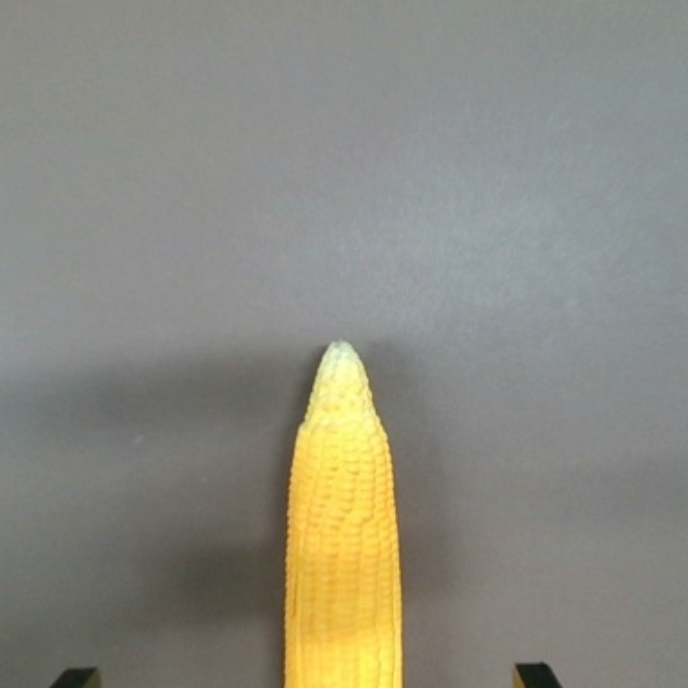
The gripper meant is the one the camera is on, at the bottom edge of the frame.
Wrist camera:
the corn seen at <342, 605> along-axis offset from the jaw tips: 90 mm
